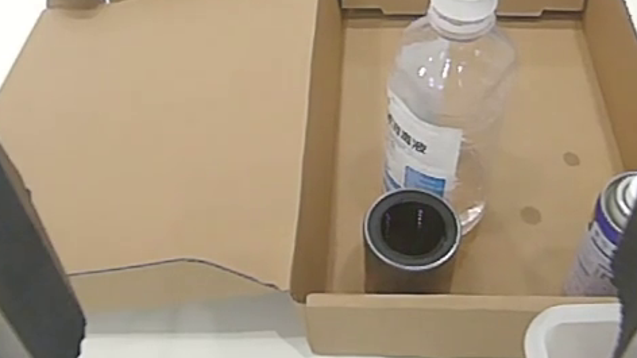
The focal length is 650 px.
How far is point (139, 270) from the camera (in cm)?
31.1
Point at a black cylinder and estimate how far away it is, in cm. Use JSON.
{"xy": [409, 241], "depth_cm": 35.1}
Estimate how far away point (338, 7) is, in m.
0.54
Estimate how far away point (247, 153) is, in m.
0.39
